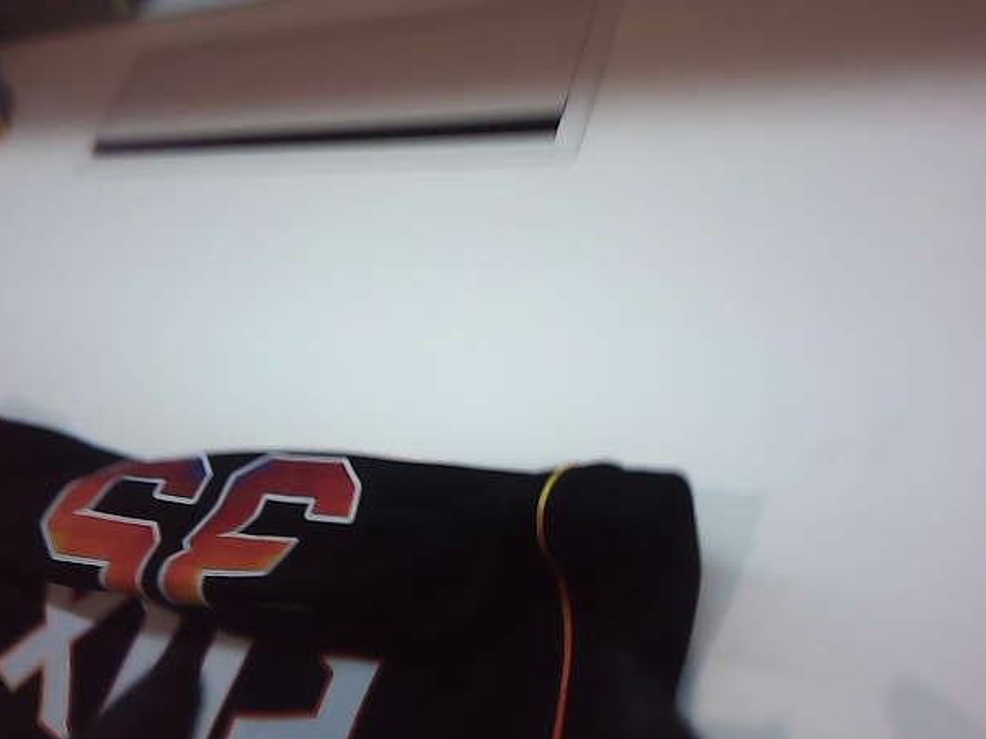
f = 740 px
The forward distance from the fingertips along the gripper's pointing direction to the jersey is 16 cm.
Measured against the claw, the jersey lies left.
